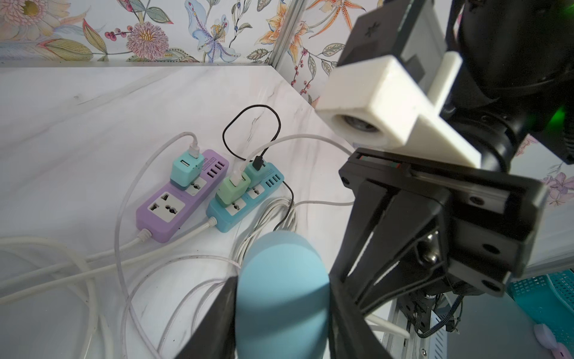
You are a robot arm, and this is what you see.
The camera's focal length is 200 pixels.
**Question:** More than 90 cm between the camera and point (115, 73)?
**Answer:** no

**Question:** Seen from the camera, which is farther off, point (431, 338) or point (319, 42)?
**Answer:** point (319, 42)

**Question:** Compared with point (91, 321), is point (209, 285) closer to the camera?
**Answer:** no

**Question:** Which object has the greater depth, point (92, 342) or point (267, 46)?
**Answer:** point (267, 46)

**Question:** How far is point (92, 342) from point (267, 46) (cm)?
**Answer:** 84.0 cm

